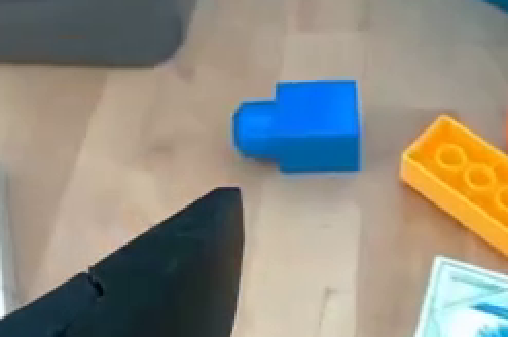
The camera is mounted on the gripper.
To close the gap between the small blue block seen at [303, 126] and the flat orange brick seen at [478, 185] by moving only the small blue block seen at [303, 126], which way should the arm slide it in the image, right or left?
right
To move the view from the small blue block seen at [303, 126] over to the flat orange brick seen at [478, 185], should the frame pan left or right?
right
